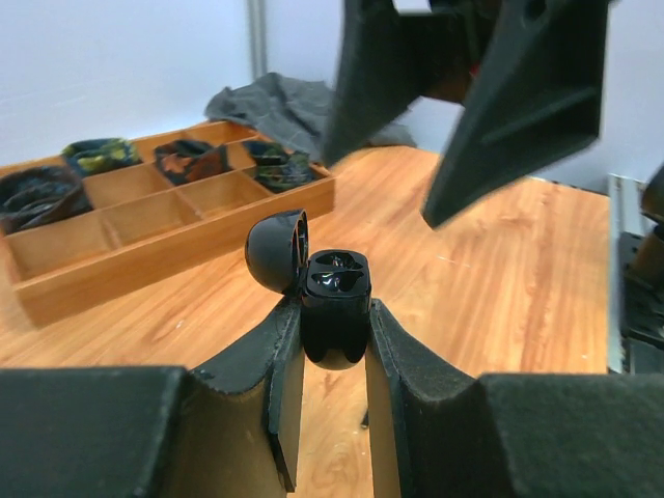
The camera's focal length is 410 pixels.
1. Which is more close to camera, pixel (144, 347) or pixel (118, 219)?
Pixel (144, 347)
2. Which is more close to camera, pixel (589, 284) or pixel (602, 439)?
Pixel (602, 439)
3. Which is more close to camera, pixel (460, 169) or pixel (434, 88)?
Pixel (460, 169)
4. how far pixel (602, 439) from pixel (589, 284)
Around 19.2 inches
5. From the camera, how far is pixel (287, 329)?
Around 4.2 inches
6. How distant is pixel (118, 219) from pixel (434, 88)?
Around 14.5 inches
